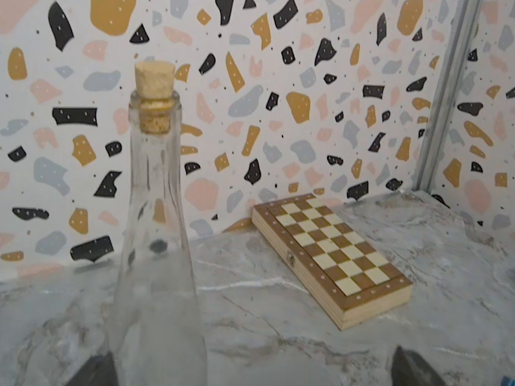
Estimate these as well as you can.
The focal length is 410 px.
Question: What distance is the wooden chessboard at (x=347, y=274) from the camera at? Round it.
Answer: 0.56 m.

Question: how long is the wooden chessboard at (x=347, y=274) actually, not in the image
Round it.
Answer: 0.23 m.

